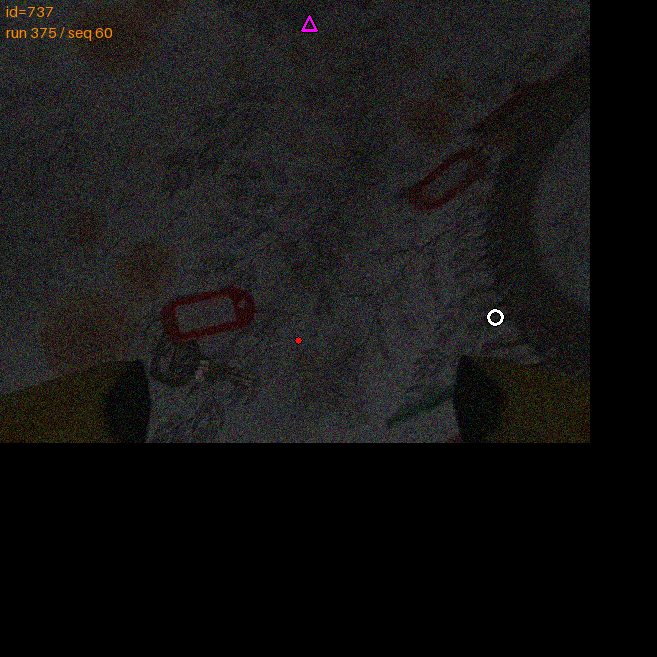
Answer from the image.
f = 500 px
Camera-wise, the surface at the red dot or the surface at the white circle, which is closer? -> The surface at the red dot.
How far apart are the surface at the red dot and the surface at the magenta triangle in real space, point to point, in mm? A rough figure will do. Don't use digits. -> Two hundred nineteen millimetres.
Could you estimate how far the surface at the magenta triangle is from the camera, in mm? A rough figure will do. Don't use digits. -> Three hundred fifty millimetres.
